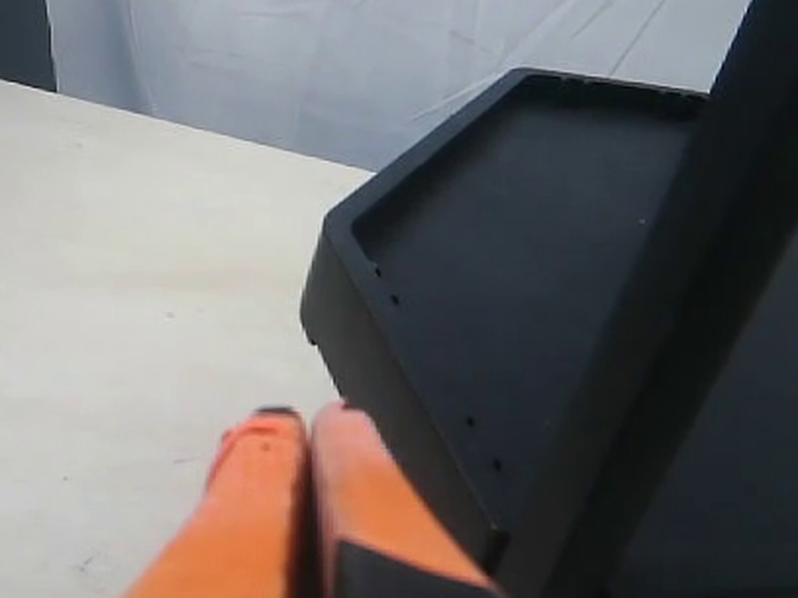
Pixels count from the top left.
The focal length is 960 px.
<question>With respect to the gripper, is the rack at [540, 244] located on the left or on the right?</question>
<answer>right</answer>
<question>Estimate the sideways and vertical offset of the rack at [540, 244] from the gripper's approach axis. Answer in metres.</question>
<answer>right 0.077 m; down 0.047 m</answer>
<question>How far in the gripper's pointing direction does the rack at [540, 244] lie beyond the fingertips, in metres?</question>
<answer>approx. 0.192 m</answer>
